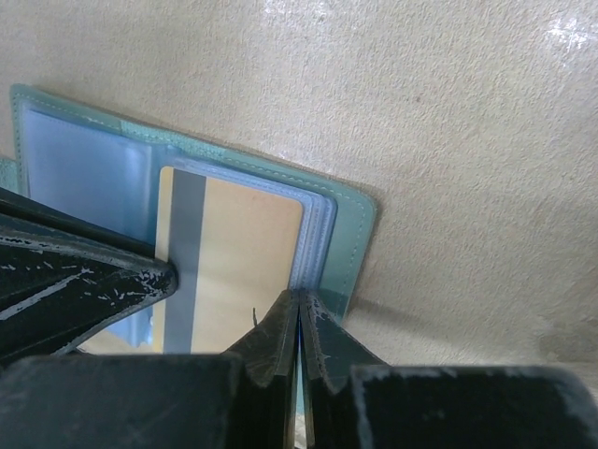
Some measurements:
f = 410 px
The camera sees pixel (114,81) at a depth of 0.157 m.
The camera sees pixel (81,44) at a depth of 0.156 m.
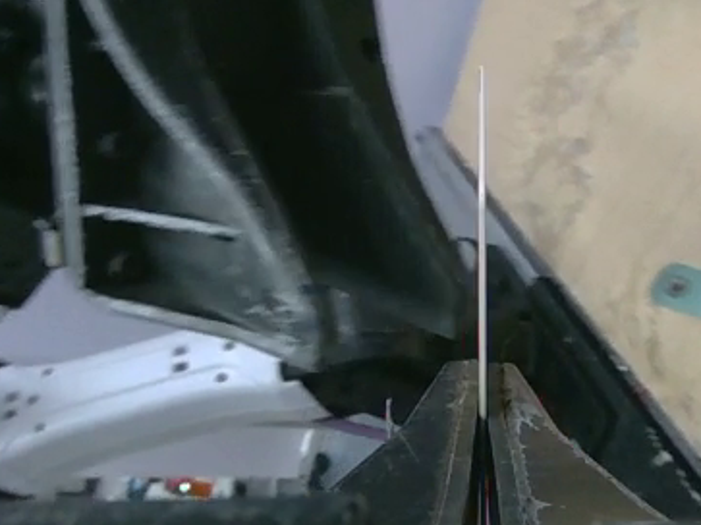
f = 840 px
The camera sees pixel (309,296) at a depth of 0.171 m.
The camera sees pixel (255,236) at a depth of 0.175 m.
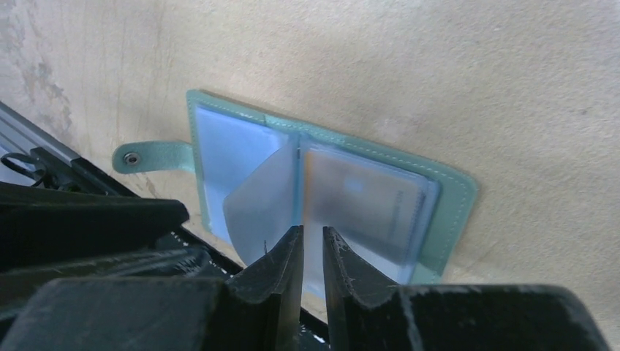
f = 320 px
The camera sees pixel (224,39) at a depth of 0.160 m.
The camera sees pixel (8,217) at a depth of 0.119 m.
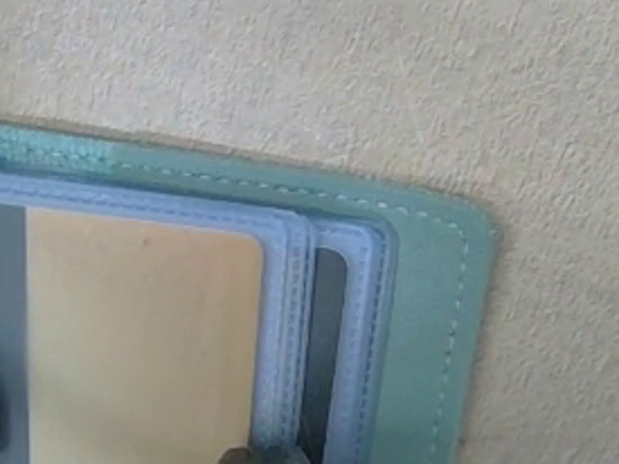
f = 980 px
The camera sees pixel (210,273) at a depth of 0.151 m.
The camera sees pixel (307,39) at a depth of 0.141 m.
